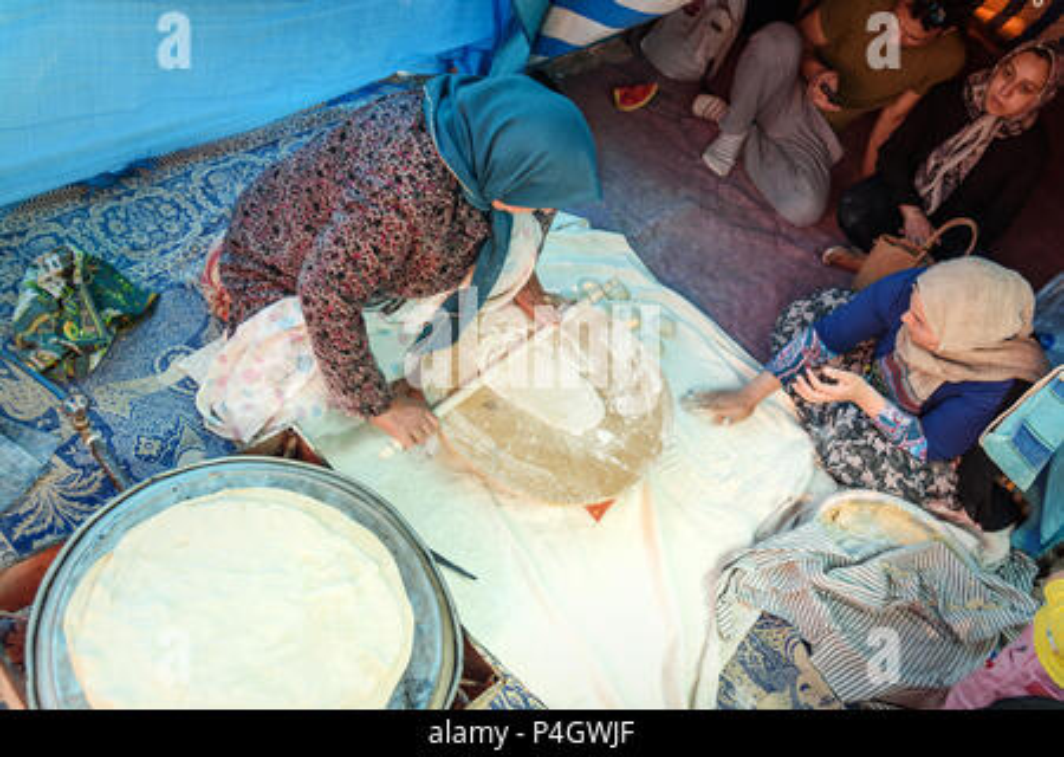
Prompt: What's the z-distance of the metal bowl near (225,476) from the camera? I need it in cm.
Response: 126

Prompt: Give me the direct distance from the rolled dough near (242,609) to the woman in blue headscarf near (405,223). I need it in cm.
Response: 68

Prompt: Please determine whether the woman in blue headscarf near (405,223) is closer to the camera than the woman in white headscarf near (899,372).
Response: Yes

